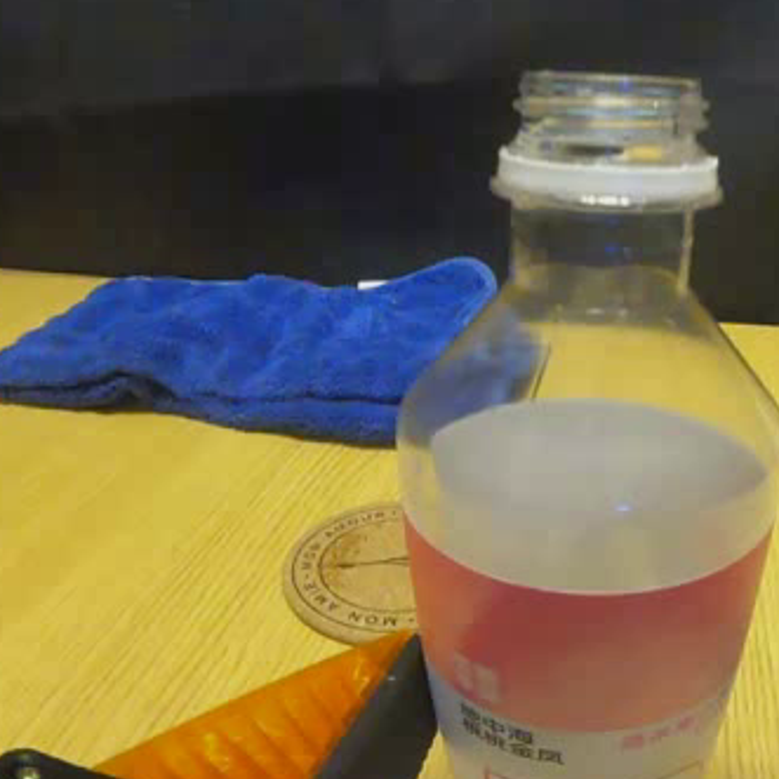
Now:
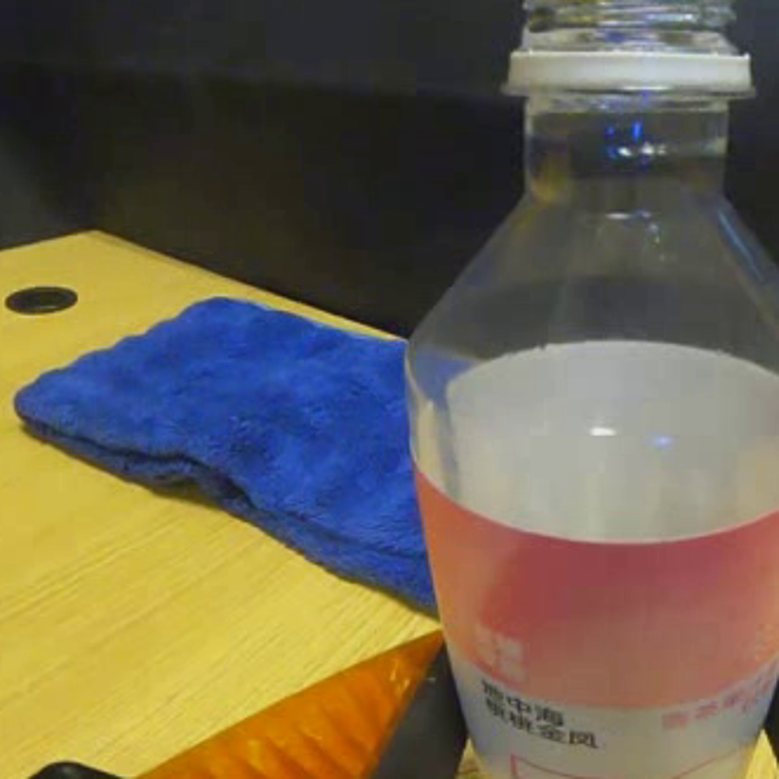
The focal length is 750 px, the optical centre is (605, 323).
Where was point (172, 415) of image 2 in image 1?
[104, 348]
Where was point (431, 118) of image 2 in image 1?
[251, 111]
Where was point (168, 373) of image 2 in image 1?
[93, 330]
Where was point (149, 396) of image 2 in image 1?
[83, 344]
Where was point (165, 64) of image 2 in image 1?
[28, 108]
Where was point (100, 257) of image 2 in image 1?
[1, 284]
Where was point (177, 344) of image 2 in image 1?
[94, 313]
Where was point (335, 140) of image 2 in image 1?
[179, 142]
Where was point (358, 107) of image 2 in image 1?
[193, 112]
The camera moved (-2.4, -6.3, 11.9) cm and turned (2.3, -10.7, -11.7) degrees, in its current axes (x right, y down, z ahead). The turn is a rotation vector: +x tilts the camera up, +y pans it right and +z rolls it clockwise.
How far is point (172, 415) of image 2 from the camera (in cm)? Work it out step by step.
Same point in image 1: (104, 348)
Lens distortion: too large to triangulate
Depth ≈ 28.3 cm
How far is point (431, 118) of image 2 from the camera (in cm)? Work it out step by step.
Same point in image 1: (251, 111)
Lens distortion: too large to triangulate
Depth ≈ 43.6 cm
